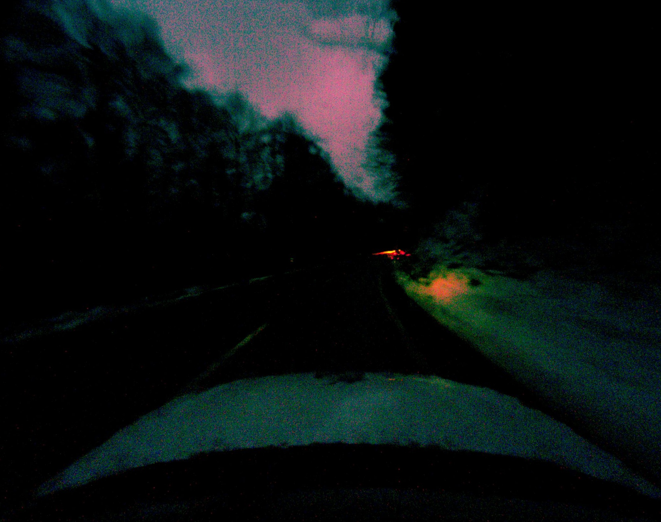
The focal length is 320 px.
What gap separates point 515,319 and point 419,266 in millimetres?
7016

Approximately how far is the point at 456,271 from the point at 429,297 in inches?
59.7

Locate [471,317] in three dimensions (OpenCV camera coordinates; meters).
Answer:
(3.04, 1.18, 6.75)

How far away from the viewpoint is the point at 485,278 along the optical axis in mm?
9582

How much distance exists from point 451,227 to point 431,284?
323 centimetres

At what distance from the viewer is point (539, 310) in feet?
20.3

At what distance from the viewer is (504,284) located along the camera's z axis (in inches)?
351

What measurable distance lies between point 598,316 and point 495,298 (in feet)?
9.38

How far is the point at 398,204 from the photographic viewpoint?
31.8 metres

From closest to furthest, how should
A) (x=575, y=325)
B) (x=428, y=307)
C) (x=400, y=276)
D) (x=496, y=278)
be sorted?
(x=575, y=325) < (x=428, y=307) < (x=496, y=278) < (x=400, y=276)

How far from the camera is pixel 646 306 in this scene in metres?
4.91

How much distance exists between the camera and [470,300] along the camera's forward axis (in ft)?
27.3

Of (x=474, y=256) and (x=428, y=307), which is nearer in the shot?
(x=428, y=307)

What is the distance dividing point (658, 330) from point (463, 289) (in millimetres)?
5431

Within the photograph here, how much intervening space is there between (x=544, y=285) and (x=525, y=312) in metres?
2.05

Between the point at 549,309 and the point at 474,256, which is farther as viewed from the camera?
the point at 474,256

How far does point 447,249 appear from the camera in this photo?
11434 mm

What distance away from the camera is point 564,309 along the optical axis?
19.1 feet

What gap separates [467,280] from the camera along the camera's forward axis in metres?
9.79

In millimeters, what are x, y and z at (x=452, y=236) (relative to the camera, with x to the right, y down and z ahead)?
(4612, -918, 11830)

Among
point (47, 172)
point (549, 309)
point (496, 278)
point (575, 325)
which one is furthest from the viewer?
point (47, 172)

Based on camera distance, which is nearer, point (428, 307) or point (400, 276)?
point (428, 307)

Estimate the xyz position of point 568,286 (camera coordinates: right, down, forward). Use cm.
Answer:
(529, 56, 694)
